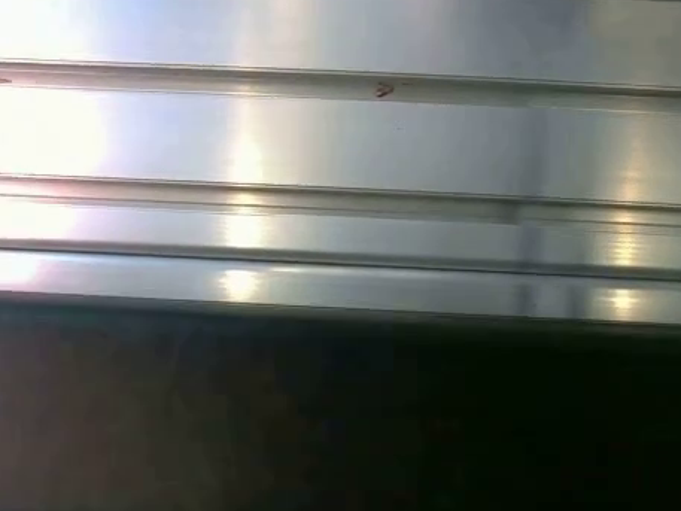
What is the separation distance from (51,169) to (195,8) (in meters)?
0.074

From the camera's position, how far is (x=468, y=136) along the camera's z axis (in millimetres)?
199

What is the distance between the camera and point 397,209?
0.201m

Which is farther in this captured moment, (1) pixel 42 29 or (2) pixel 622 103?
(1) pixel 42 29

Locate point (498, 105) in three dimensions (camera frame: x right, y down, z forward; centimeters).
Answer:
(5.4, -5.1, 20.0)

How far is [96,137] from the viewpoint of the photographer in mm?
212

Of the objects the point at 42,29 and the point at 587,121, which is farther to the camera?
the point at 42,29

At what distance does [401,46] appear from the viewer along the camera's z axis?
204 mm

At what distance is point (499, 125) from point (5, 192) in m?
0.172

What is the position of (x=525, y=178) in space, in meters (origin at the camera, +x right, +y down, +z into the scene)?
(0.062, -0.026, 0.196)

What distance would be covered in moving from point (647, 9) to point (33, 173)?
218mm

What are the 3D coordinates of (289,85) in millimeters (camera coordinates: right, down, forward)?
(-17, -58, 207)

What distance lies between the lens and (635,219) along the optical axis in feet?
0.629

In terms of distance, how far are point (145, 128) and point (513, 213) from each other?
12.9 cm

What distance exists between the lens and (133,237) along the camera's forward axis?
20.8 centimetres

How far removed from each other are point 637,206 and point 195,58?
158mm

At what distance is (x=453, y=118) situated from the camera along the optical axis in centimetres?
20.0

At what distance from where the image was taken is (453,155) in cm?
19.9

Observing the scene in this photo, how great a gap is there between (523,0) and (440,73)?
0.039 meters

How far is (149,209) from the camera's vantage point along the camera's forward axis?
0.209 m
